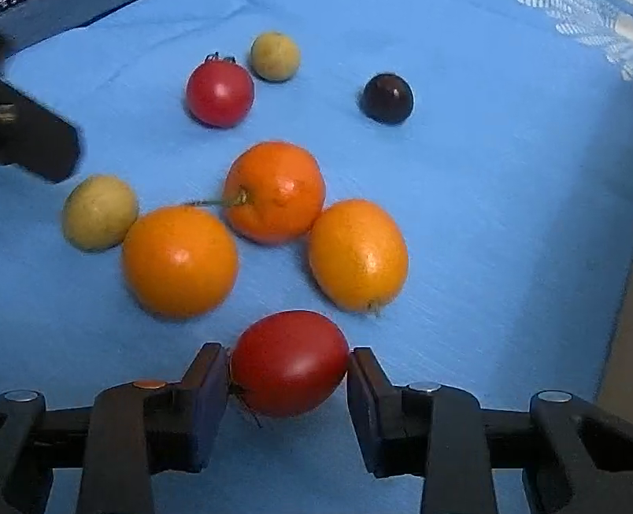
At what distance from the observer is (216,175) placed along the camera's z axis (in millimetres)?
246

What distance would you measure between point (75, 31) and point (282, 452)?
24.0 centimetres

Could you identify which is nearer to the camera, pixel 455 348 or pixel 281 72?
pixel 455 348

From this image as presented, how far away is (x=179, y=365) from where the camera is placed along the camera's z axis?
0.619 feet

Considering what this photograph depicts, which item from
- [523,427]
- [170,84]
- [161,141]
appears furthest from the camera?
[170,84]

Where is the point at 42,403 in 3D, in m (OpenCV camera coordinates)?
(-0.046, 0.026, 0.091)

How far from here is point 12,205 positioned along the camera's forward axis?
0.210 m

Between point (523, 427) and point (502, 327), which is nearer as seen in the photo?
point (523, 427)

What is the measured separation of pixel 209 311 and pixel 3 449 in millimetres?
122

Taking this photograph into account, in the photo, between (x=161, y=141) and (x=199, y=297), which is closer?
(x=199, y=297)

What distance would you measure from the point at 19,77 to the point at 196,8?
5.01 inches

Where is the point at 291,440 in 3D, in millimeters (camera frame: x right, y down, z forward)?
(-7, 58, 181)

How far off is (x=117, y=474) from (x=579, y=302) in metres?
0.225

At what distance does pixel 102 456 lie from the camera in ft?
0.242

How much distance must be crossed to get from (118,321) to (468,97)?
22.8 cm

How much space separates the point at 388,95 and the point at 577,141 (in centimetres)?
12.2

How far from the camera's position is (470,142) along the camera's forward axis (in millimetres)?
295

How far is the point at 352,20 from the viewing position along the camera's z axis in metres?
0.344

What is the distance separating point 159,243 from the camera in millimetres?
183

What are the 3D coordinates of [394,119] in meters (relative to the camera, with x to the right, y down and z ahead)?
(0.039, -0.068, 0.287)

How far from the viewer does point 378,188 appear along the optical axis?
262mm

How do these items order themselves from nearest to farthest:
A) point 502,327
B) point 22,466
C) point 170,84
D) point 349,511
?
point 22,466, point 349,511, point 502,327, point 170,84

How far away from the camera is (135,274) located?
0.184m
